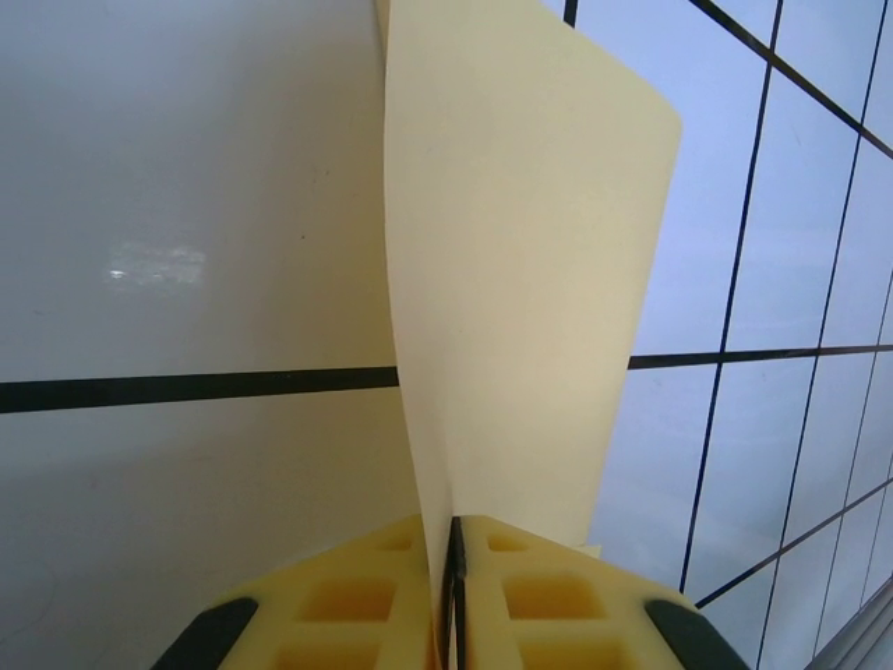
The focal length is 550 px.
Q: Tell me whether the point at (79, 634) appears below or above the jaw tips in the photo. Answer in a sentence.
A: In the photo, the point at (79, 634) is below the jaw tips.
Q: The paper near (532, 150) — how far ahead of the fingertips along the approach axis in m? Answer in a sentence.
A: Depth-wise, along the approach, the paper near (532, 150) lies in front of the fingers by 0.053 meters.
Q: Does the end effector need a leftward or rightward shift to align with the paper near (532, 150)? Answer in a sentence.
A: Relative to the end effector, the paper near (532, 150) falls on the right.
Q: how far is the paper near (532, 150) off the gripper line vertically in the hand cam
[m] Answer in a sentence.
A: In the gripper frame, the paper near (532, 150)'s up/down displacement from the approach line is 0.056 meters up.
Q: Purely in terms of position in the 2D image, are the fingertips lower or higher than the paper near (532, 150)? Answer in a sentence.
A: The fingertips are lower in the 2D image.
